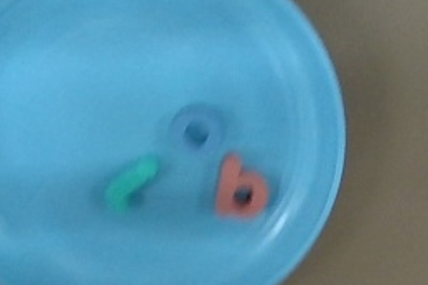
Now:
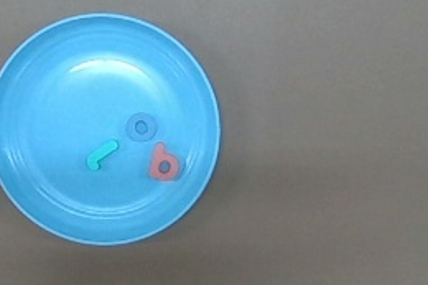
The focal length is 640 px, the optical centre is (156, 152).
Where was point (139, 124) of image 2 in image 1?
[193, 125]
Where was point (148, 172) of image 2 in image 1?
[216, 205]
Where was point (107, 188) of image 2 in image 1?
[146, 235]
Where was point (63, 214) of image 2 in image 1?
[76, 284]
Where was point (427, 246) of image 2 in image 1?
out of view
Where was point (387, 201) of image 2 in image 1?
out of view
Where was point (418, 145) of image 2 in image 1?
out of view
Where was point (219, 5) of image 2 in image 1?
out of view
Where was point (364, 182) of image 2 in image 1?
out of view
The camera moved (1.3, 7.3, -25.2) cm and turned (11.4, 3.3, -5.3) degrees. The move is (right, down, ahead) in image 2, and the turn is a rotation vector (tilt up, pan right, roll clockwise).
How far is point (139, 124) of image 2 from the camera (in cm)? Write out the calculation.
In image 1: (193, 125)
Lens distortion: small
Corrected for the turn = (193, 125) rotated by (-11.4, -3.3, 5.3) degrees = (153, 255)
Shift in y = 255 - 124 = 131 px
Pixels from centre = 255 - 152 = 103 px
Depth = (focal length * move down - pixels from centre * move ahead) / shift = (640 * 7.3 - 103 * (-25.2)) / 131 = (4672 - (-2595.6)) / 131 = 7267.6 / 131 = 55.5 cm
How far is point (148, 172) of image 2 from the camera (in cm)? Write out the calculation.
In image 1: (216, 205)
Lens distortion: small
Corrected for the turn = (216, 205) rotated by (-11.4, -3.3, 5.3) degrees = (169, 340)
Shift in y = 340 - 172 = 168 px
Pixels from centre = 340 - 152 = 188 px
Depth = (focal length * move down - pixels from centre * move ahead) / shift = (640 * 7.3 - 188 * (-25.2)) / 168 = (4672 - (-4737.6)) / 168 = 9409.6 / 168 = 56.0 cm
